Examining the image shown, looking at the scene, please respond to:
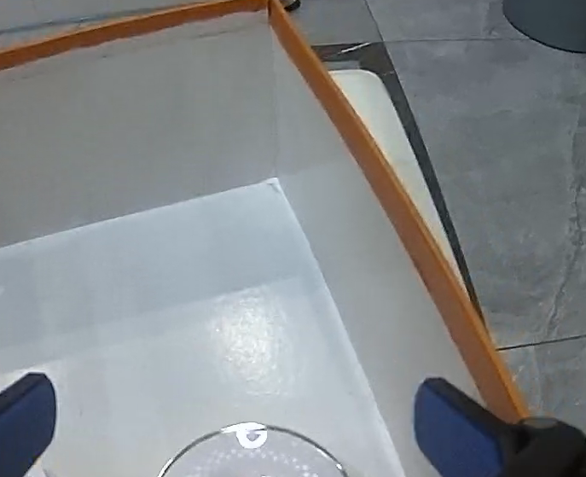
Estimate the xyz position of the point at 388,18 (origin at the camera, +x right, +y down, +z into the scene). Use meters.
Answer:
(0.196, -0.437, 1.219)

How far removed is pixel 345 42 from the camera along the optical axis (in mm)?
1162

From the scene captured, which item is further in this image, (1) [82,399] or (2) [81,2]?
(2) [81,2]

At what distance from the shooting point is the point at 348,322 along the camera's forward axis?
28.2cm

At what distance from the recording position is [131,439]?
10.06 inches

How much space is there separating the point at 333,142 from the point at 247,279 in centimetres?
9.5

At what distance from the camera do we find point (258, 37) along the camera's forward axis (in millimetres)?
275

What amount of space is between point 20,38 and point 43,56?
1.12 meters

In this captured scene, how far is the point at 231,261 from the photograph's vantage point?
0.31m

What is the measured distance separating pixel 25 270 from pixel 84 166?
2.52 inches

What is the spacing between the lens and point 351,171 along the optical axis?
227mm

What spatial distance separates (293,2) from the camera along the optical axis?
4.057 feet

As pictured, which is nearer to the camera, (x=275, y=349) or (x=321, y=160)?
(x=321, y=160)

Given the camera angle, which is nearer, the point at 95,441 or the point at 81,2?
the point at 95,441

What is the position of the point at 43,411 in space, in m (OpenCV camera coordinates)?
(-0.050, 0.035, 0.118)

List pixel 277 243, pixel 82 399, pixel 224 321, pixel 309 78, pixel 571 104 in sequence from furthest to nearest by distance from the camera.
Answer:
pixel 571 104, pixel 277 243, pixel 224 321, pixel 82 399, pixel 309 78

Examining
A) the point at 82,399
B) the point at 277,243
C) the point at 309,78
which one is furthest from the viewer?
the point at 277,243

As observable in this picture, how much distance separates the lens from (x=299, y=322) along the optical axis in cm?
29.1

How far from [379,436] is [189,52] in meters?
0.18

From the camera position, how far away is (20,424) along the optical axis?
0.11 m

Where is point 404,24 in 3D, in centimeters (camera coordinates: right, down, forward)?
(22.6, -42.1, 120.6)

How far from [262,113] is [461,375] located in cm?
18.1
